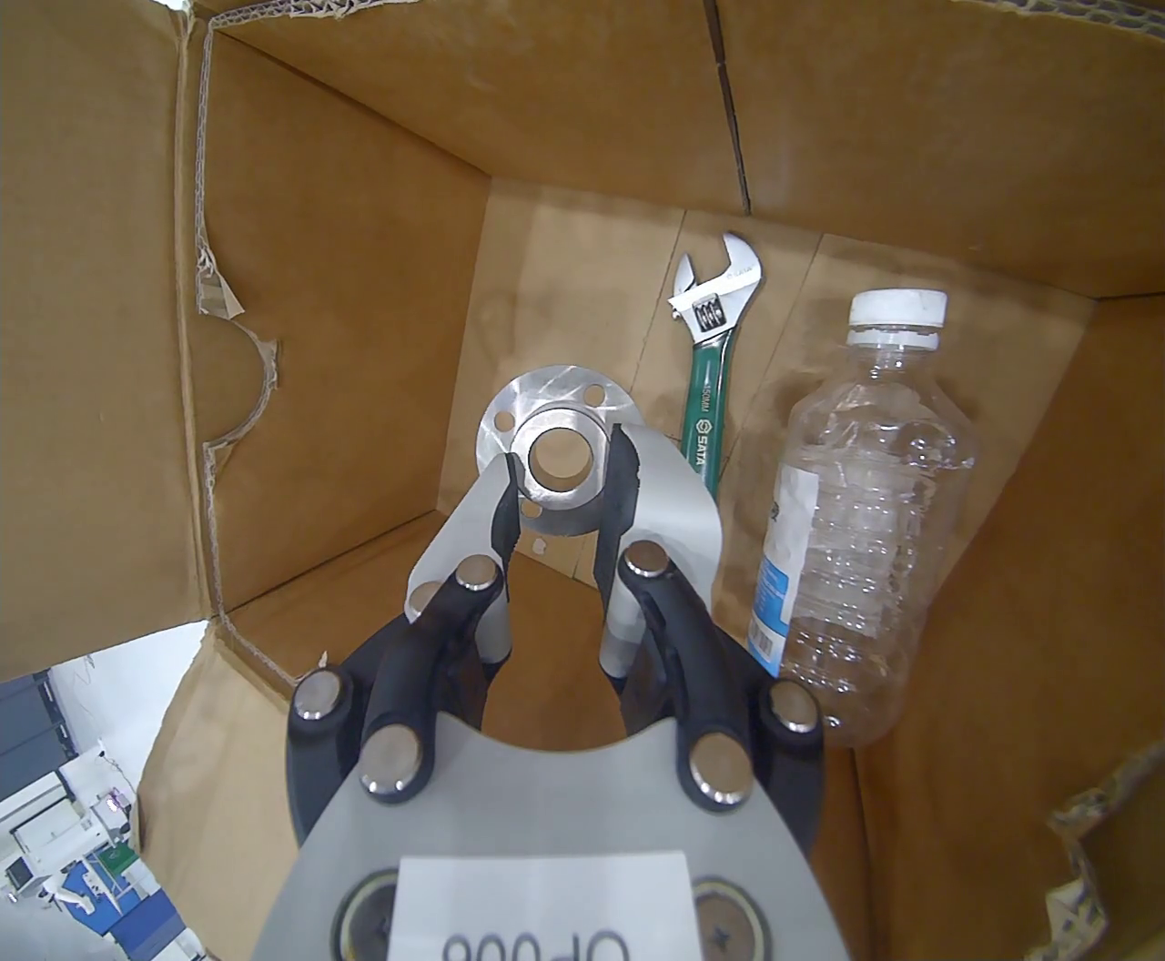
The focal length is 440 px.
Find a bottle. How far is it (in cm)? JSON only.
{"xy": [879, 451], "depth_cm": 15.2}
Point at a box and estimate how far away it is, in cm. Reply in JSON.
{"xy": [434, 201], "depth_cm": 21.8}
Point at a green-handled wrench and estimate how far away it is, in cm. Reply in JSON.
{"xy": [714, 305], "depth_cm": 20.4}
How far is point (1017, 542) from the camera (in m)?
0.156
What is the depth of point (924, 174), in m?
0.108
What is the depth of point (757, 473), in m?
0.221
